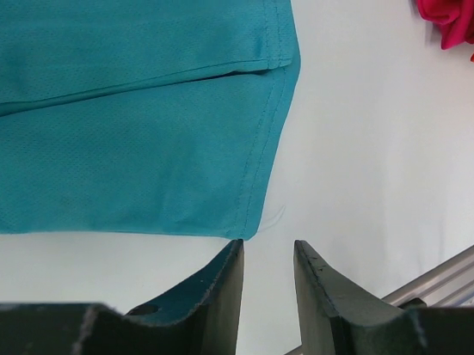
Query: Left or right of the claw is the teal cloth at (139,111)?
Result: left
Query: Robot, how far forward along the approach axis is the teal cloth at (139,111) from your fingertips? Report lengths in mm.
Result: approx. 71 mm
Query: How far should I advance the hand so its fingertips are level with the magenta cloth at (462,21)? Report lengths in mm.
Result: approx. 152 mm
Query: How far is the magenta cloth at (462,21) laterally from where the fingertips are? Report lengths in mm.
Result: 127 mm to the right
